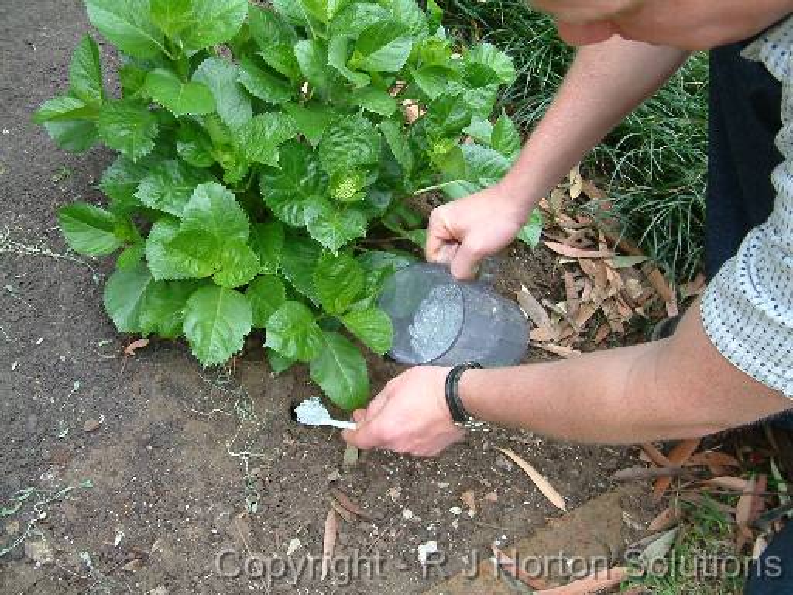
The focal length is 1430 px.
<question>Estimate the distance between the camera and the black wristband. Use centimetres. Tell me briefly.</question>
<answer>128 cm, roughly.</answer>
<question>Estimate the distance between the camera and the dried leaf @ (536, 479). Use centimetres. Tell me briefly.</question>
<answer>150 cm, roughly.</answer>
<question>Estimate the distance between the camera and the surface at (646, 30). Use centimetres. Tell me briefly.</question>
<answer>104 cm, roughly.</answer>
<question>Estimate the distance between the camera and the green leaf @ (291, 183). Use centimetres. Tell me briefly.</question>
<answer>142 cm, roughly.</answer>
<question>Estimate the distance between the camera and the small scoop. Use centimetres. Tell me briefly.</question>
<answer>145 cm, roughly.</answer>
